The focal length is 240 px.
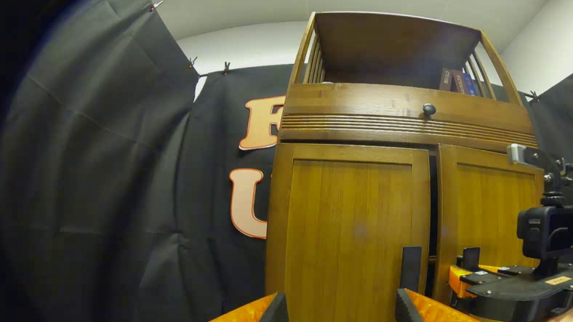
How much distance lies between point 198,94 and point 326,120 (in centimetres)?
109.1

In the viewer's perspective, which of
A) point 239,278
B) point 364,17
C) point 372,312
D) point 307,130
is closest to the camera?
point 372,312

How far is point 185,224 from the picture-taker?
0.956 meters

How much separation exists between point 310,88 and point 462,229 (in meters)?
0.436

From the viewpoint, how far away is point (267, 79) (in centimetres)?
118.8

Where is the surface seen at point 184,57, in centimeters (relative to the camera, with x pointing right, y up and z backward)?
(-60.1, 65.6, -108.9)

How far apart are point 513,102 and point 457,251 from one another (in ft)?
1.487

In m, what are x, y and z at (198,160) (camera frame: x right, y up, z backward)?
(-0.434, 0.014, -1.093)

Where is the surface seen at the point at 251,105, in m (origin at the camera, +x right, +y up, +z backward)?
(-0.184, 0.315, -1.127)

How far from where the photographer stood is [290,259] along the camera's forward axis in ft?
1.191

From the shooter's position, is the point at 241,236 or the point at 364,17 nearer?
the point at 364,17

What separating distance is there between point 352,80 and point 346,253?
0.801m

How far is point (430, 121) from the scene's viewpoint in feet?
1.252

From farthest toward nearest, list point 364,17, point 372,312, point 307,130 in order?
point 364,17, point 307,130, point 372,312

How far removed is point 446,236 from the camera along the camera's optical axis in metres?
0.287

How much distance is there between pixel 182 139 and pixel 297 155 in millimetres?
869

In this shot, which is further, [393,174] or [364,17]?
[364,17]

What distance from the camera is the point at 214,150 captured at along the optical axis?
1.108m

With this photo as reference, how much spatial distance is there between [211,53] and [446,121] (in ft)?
7.215

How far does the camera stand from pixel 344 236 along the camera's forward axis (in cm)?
35.5

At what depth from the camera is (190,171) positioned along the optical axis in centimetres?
105.3

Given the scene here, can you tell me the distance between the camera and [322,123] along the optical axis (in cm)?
44.0
